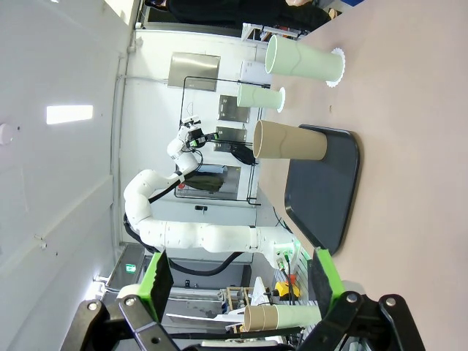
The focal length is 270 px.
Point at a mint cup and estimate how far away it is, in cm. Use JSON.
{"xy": [289, 58], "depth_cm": 48.2}
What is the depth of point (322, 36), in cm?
60.4
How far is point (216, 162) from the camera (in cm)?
442.1
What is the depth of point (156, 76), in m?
3.941
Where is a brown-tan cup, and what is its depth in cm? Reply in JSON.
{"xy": [276, 140], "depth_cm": 54.6}
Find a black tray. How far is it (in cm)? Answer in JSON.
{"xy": [319, 194], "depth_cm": 60.1}
